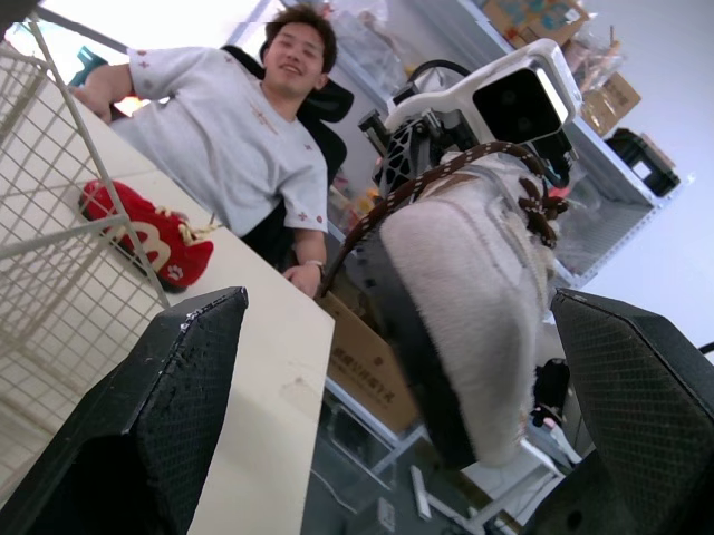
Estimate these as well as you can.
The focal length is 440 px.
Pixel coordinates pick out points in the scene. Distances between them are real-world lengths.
The spot at (280, 176) lies at a distance from the spot at (304, 73) of about 0.25 m.
From the viewpoint, the spot at (280, 176) is farther than the spot at (283, 517) by approximately 0.69 m.
The distance from the camera to the spot at (304, 73) is 1.04 m.
Checking the spot at (636, 312) against the spot at (301, 295), the farther from the camera turns out to be the spot at (301, 295).
